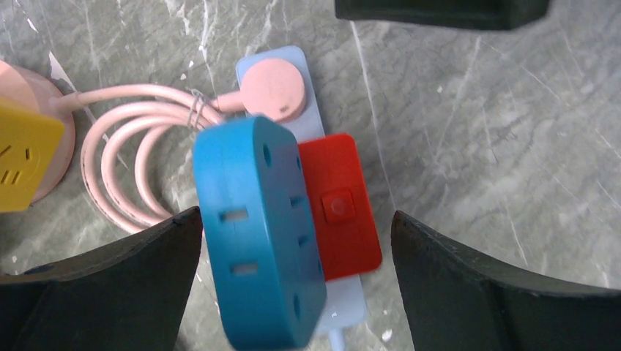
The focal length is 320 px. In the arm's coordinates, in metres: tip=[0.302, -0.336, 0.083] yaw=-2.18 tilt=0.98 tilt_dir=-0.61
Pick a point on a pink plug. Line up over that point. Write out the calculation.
Pink plug: at (270, 95)
Where the gripper would land: (296, 214)
Error right in the picture ≈ -0.016 m
Error up in the picture ≈ 0.065 m
Picture right, in the arm's axes = (cos(yaw), sin(yaw)) = (cos(-2.18), sin(-2.18)) = (-0.572, -0.820)
Picture up, in the arm's axes = (-sin(yaw), cos(yaw)) = (0.820, -0.572)
Move = error right × picture right + error up × picture up = -0.016 × (-0.572, -0.820) + 0.065 × (0.820, -0.572) = (0.062, -0.024) m
New position = tip + move = (0.302, -0.336) + (0.062, -0.024) = (0.364, -0.360) m
Distance to move = √(0.062² + (-0.024)²) = 0.066 m
Lined up already (within 0.02 m)? 0.066 ≥ 0.02, so no
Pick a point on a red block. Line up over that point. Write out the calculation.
Red block: at (350, 251)
Where the gripper would land: (296, 214)
Error right in the picture ≈ 0.023 m
Error up in the picture ≈ -0.015 m
Picture right, in the arm's axes = (cos(yaw), sin(yaw)) = (cos(-2.18), sin(-2.18)) = (-0.572, -0.820)
Picture up, in the arm's axes = (-sin(yaw), cos(yaw)) = (0.820, -0.572)
Move = error right × picture right + error up × picture up = 0.023 × (-0.572, -0.820) + (-0.015) × (0.820, -0.572) = (-0.025, -0.010) m
New position = tip + move = (0.302, -0.336) + (-0.025, -0.010) = (0.277, -0.346) m
Distance to move = √((-0.025)² + (-0.010)²) = 0.027 m
Lined up already (within 0.02 m)? 0.027 ≥ 0.02, so no
